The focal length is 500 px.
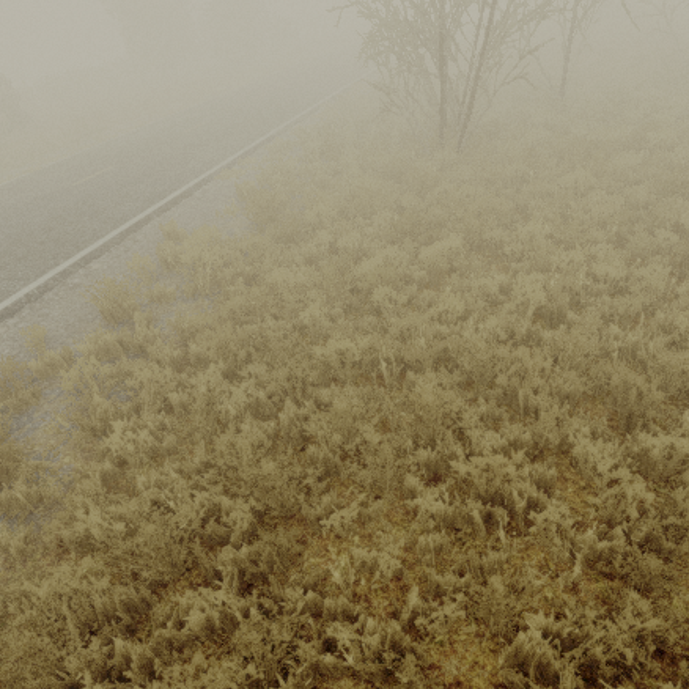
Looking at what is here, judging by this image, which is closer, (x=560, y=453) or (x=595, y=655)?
(x=595, y=655)

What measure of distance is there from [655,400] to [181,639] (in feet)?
14.9

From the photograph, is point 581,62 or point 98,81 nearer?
point 581,62

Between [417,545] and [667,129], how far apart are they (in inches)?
447

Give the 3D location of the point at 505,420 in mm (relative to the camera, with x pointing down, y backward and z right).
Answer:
(774, -4925, 1610)

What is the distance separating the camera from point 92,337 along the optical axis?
7504 mm

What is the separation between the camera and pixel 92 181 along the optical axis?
1467 centimetres

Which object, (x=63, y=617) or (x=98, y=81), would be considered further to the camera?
(x=98, y=81)

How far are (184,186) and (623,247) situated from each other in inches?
410

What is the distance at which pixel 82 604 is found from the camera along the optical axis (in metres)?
3.76

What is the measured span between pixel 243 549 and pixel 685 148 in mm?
11994

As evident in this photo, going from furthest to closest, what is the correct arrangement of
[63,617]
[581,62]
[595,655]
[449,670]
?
[581,62], [63,617], [449,670], [595,655]

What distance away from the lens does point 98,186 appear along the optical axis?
46.5 ft

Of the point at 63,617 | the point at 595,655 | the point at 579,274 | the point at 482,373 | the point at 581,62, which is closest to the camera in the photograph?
the point at 595,655

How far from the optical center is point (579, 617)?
11.1 feet

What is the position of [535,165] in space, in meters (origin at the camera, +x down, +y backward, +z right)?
(-3.89, -11.50, 4.25)

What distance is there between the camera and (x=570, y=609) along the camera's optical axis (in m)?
3.50

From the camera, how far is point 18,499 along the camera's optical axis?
16.0 ft

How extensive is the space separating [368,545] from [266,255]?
19.3 ft

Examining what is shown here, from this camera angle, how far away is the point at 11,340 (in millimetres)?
7893

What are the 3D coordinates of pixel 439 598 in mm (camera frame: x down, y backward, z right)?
(1993, -3747, 748)

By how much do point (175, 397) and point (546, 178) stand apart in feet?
29.1

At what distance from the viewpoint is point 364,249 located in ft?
29.6
